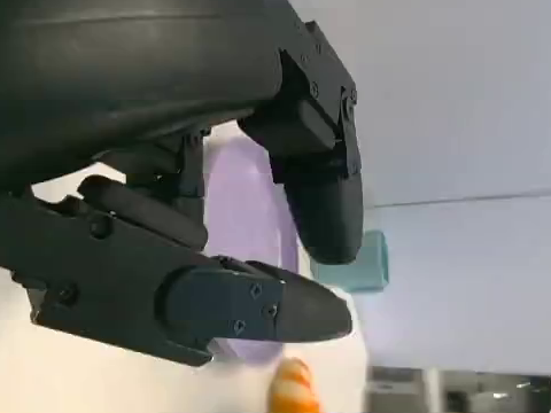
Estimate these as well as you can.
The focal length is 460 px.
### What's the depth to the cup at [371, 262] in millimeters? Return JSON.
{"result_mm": 593}

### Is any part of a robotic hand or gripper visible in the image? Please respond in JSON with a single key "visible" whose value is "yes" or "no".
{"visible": "yes"}

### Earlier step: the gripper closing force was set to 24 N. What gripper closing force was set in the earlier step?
It was 24 N.

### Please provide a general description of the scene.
A dark mechanical hand extends over a pale surface, partly covering a purple, plate-like object. A teal container and an orange and white striped item are also visible nearby. A plain, light-coloured area fills much of the right side of the view.

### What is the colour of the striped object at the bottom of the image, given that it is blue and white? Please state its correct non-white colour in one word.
Orange

